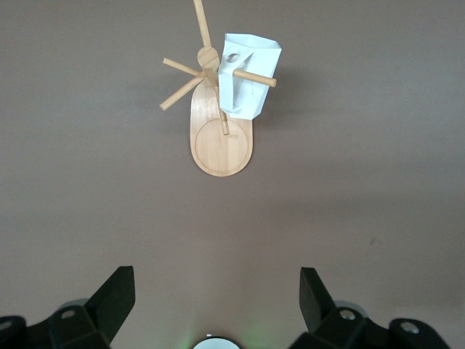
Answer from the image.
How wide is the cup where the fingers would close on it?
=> 6.8 centimeters
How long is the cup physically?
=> 11.1 centimeters
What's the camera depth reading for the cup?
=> 38.3 centimeters
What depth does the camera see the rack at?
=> 62.7 centimeters
